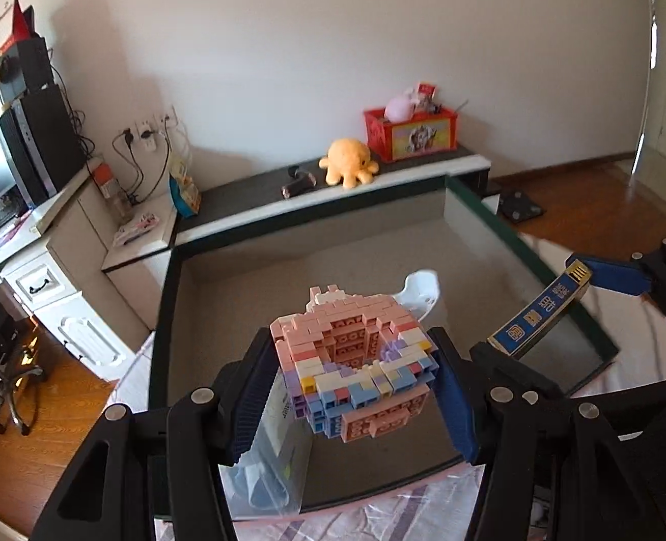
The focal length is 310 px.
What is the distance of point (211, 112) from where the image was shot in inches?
39.55

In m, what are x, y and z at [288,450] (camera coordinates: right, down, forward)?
(-0.021, 0.083, 0.127)

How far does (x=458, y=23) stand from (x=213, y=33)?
100.4 centimetres

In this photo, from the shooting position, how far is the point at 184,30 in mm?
769

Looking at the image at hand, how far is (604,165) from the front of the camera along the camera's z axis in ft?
5.68

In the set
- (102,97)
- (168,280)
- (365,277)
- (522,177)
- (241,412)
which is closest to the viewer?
(241,412)

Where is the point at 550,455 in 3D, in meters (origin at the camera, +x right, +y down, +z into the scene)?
(0.055, 0.049, 0.056)

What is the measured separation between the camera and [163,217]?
0.98 meters

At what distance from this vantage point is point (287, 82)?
1010mm

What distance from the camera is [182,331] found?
0.753ft

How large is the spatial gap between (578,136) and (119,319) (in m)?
2.73

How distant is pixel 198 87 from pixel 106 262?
2.321 ft

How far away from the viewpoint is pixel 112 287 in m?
0.92

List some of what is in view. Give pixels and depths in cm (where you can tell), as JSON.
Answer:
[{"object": "clear plastic bag", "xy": [267, 467]}, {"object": "wide dark storage box", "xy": [171, 275], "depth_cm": 24.6}]

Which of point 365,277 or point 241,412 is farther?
point 365,277

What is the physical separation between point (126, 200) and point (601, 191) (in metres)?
2.71

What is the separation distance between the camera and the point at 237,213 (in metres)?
1.01

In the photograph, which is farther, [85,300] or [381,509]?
[85,300]
